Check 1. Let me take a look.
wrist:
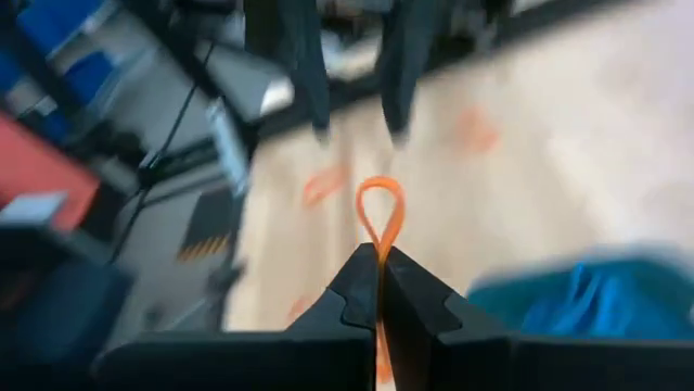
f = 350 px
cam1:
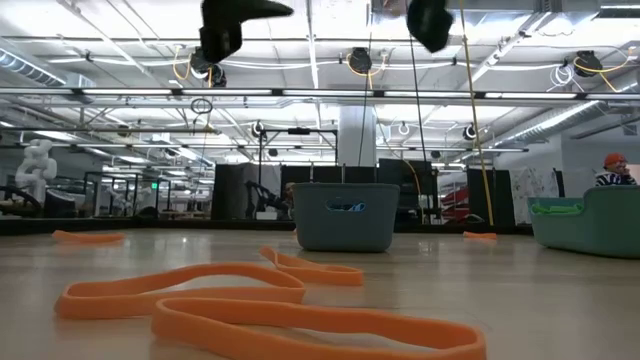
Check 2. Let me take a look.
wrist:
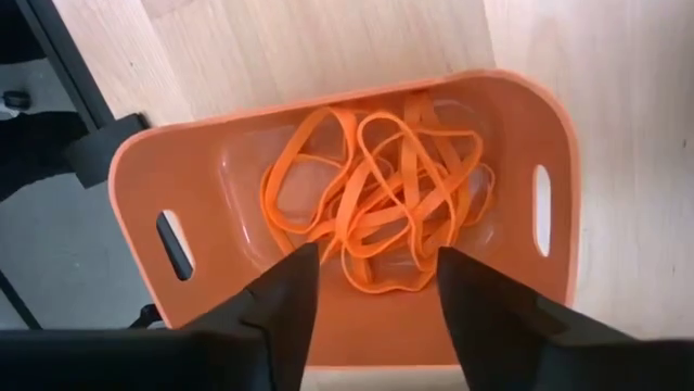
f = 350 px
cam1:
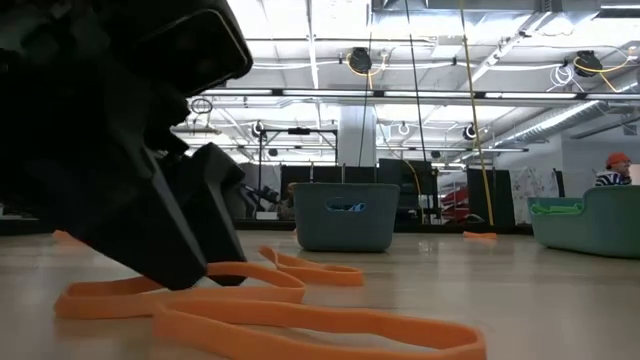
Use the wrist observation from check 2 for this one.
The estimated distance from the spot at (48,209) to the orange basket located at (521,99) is sixty-five inches.
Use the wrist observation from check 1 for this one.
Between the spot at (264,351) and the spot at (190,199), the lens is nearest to the spot at (264,351).
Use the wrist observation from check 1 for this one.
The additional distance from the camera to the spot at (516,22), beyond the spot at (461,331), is nineteen inches.
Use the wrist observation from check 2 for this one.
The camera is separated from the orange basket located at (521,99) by four inches.
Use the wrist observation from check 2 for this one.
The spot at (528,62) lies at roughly six inches from the camera.
